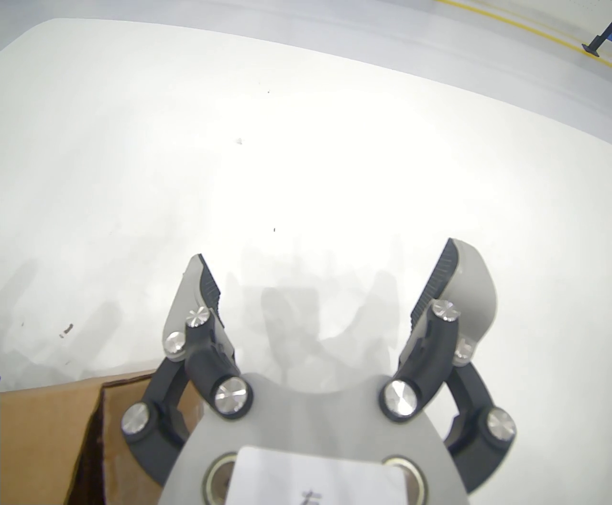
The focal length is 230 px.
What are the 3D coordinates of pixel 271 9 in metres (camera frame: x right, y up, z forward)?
(-0.327, 1.783, 1.644)

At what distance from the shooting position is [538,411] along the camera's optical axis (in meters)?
0.146

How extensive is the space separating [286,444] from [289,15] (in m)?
2.347

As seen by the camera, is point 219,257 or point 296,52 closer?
point 219,257

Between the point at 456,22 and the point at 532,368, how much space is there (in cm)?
255.8

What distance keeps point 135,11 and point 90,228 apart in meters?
2.651

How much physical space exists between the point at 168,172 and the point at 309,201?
0.137 m

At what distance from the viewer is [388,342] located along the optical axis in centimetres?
16.1

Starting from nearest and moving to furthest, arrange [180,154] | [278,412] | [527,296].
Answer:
1. [278,412]
2. [527,296]
3. [180,154]

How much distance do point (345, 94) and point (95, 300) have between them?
313 mm

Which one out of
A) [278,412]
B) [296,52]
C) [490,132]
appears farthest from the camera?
[296,52]

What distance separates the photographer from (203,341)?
0.074 meters

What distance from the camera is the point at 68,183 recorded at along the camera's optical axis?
19.9cm

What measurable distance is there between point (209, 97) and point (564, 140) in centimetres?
42.1

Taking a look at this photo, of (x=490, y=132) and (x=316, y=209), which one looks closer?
(x=316, y=209)

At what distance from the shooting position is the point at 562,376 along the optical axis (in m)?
0.155

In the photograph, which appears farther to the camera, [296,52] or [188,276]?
[296,52]

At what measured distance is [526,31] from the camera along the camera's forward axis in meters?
1.692

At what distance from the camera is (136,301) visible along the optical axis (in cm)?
16.2

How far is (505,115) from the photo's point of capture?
10.40 inches

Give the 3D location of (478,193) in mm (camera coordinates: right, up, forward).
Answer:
(157, 46, 216)

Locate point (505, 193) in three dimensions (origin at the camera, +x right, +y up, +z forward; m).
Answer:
(0.187, 0.048, 0.218)

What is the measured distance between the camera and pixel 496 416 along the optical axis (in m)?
0.064
